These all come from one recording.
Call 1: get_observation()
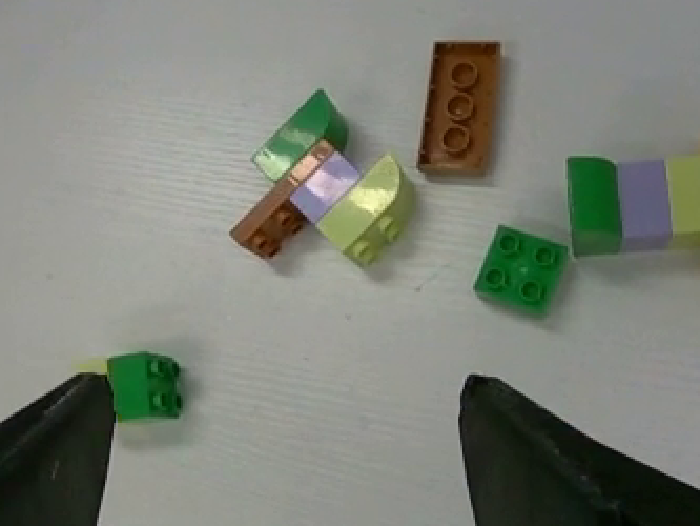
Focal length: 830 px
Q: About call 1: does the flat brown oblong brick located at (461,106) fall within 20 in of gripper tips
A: Yes.
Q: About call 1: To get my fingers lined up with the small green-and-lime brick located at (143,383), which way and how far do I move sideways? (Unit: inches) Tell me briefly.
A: Maybe 2.6 in left.
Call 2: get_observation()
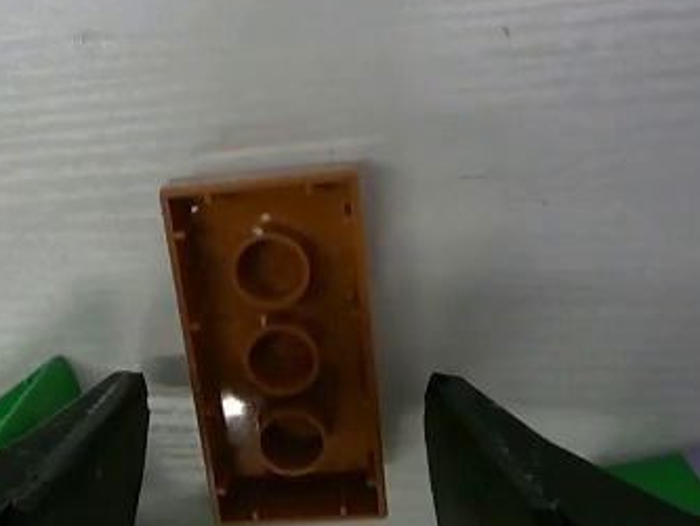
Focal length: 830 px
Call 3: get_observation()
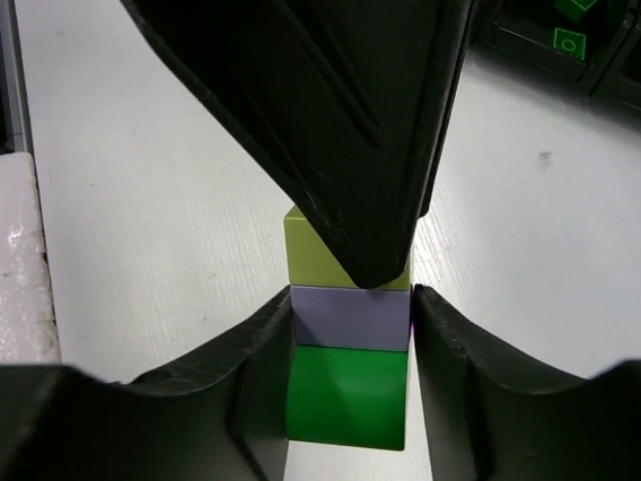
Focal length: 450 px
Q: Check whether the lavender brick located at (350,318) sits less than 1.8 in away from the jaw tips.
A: Yes.
